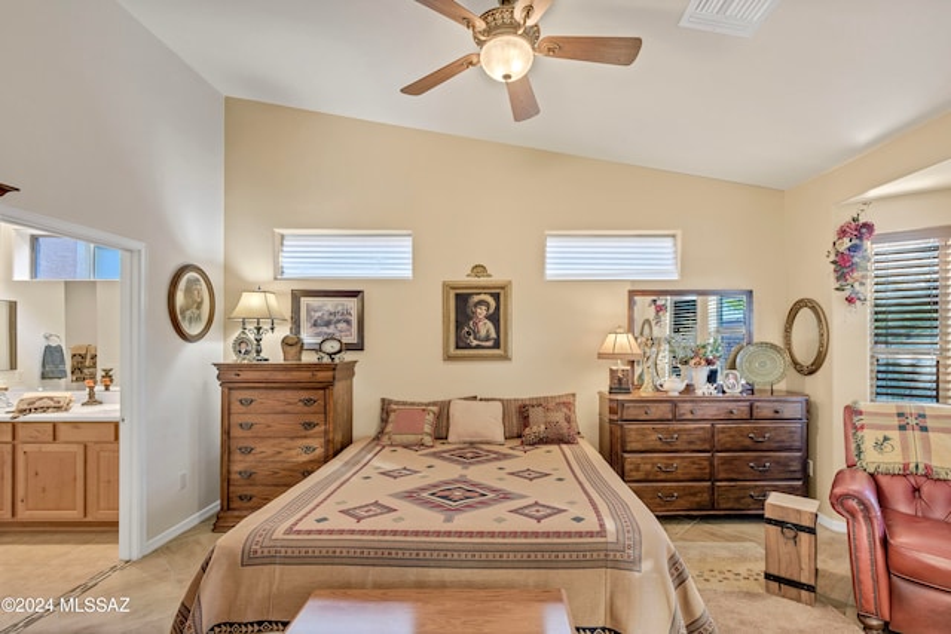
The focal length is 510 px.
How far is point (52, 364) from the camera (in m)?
4.184
